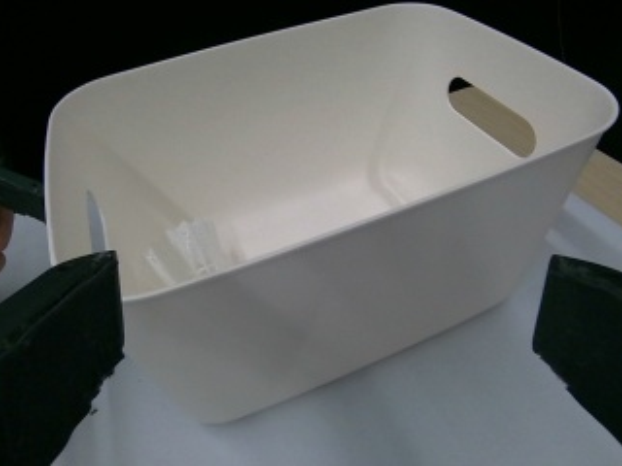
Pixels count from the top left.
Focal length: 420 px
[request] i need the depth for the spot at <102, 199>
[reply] 0.254 metres
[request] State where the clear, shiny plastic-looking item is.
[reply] The clear, shiny item is inside the white bin, toward its left end.
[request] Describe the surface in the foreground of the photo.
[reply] The surface is plain, smooth and white or pale grey.
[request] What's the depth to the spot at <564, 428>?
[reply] 0.240 metres
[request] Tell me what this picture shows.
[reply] A white plastic bin with handle holes and a clear, shiny item inside stands on a pale surface, with dark green gripper fingers at the edges of the view.
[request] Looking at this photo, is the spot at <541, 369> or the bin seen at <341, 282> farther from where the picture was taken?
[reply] The spot at <541, 369>
